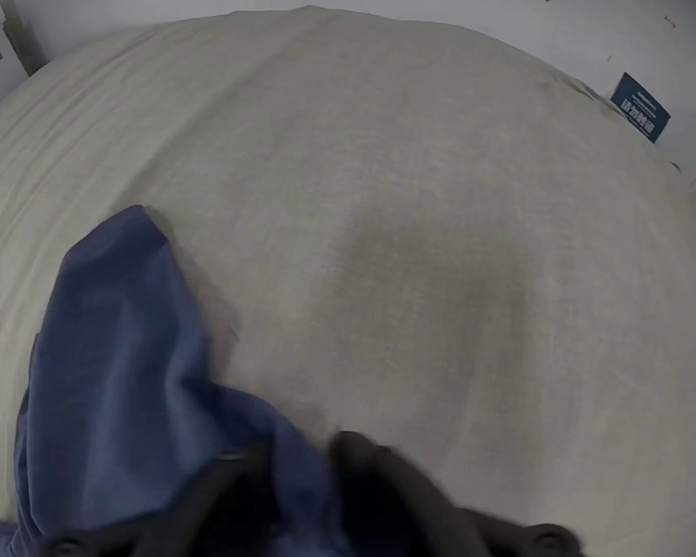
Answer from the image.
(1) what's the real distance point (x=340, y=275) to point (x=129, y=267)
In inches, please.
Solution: 4.2
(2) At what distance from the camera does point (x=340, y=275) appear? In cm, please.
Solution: 12.9
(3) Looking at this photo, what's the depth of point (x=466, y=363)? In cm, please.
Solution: 11.6
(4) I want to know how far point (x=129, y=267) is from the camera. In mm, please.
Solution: 120
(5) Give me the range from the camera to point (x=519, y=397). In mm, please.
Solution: 111
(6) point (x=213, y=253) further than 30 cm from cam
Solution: No
